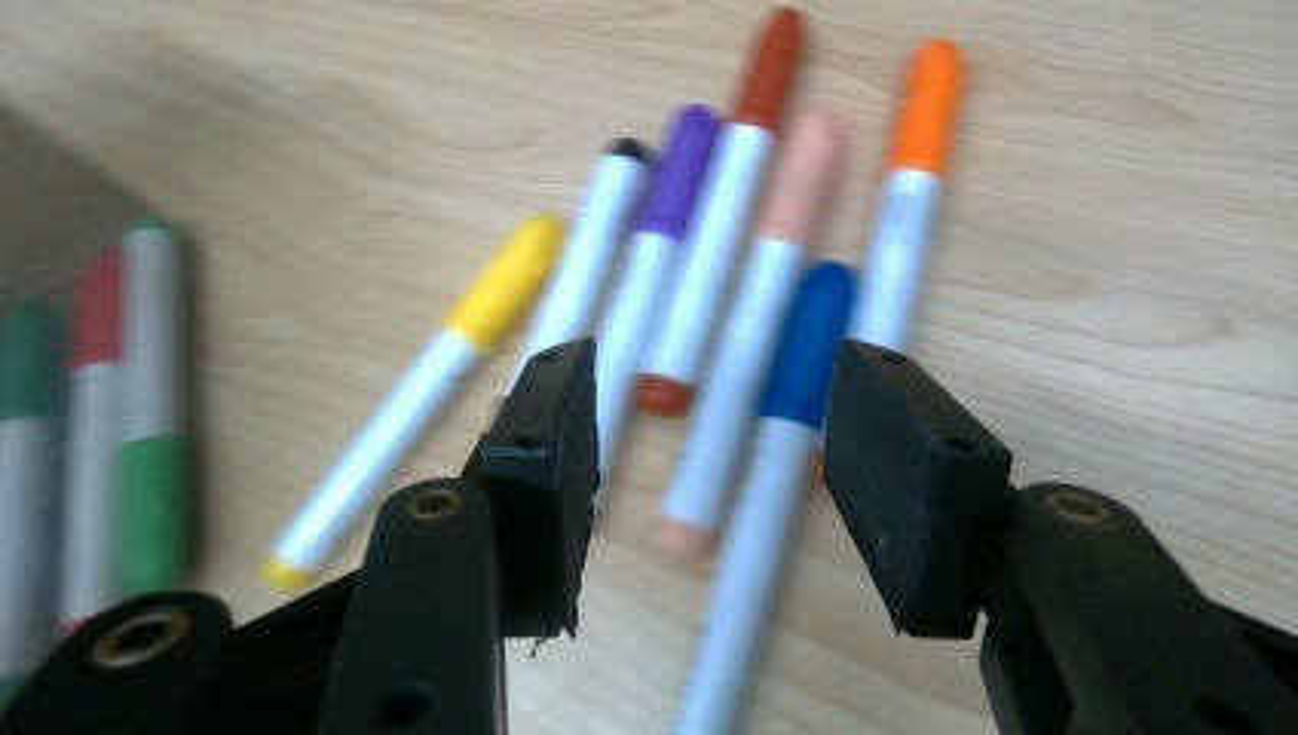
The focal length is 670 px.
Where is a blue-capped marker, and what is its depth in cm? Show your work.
Position in the image: (791, 414)
Endpoints: (743, 494), (796, 508)
Size in the image = sqrt((796 - 743)^2 + (508 - 494)^2) = 55 px
Real size ≈ 1.4 cm
Distance = focal length * real size / size in the image = 670 * 1.4 / 55 = 17.1 cm
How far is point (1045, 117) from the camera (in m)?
0.194
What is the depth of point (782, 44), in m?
0.204
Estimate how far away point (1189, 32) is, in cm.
19.2
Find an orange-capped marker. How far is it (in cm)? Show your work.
Position in the image: (926, 124)
Endpoints: (884, 187), (938, 199)
Size in the image = sqrt((938 - 884)^2 + (199 - 187)^2) = 55 px
Real size ≈ 1.5 cm
Distance = focal length * real size / size in the image = 670 * 1.5 / 55 = 18.3 cm
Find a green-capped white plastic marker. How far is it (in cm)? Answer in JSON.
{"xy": [154, 460], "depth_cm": 20.6}
